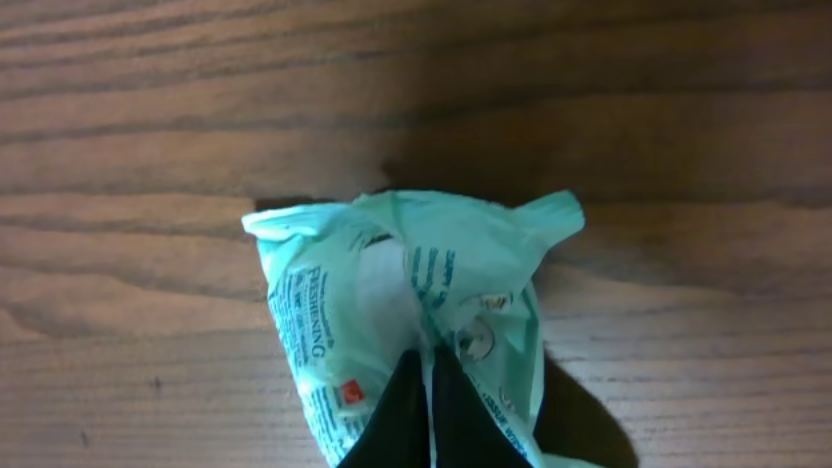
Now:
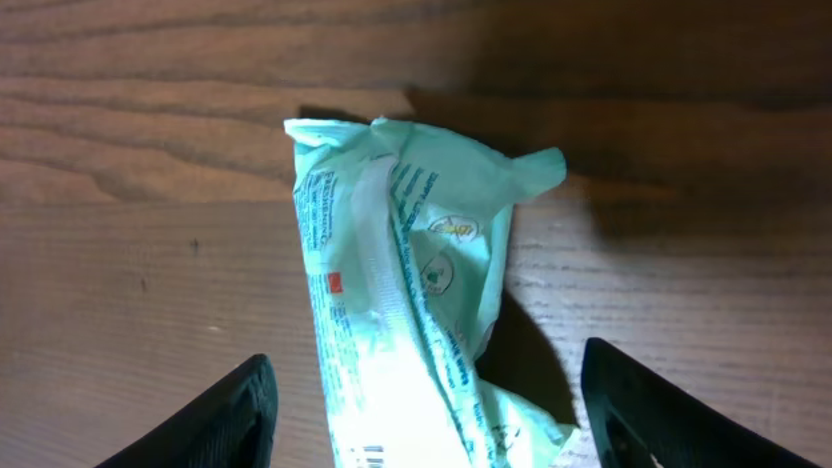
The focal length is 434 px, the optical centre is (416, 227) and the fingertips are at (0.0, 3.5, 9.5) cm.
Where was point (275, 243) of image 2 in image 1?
[263, 376]
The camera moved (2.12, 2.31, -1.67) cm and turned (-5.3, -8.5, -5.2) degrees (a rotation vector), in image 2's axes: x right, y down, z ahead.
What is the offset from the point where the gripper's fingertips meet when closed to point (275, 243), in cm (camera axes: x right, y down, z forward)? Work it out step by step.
Same point in image 1: (263, 376)
Lens distortion: small
Without the rotation = (263, 376) rotated by (5.3, 8.5, 5.2) degrees = (325, 317)
Parallax in y = 317 − 243 = 74 px
Pixels from centre = 317 − 227 = 90 px
Depth = (focal length × move down − pixels from centre × move ahead) / parallax = (434 × 2.31 − 90 × (-1.67)) / 74 = (1002.54 − (-150.3)) / 74 = 1152.84 / 74 = 15.6 cm
Right of the camera = (x − centre x) × depth / focal length = (275 − 416) × 15.6 / 434 = -5.1 cm
Down from the camera = (y − centre y) × depth / focal length = (243 − 227) × 15.6 / 434 = 0.6 cm
Offset = (right, down, depth) − fingertips = (-5.1, 0.6, 15.6) − (0.0, 3.5, 9.5) = (-5.1, -2.9, 6.1) cm
Between the fingers? no
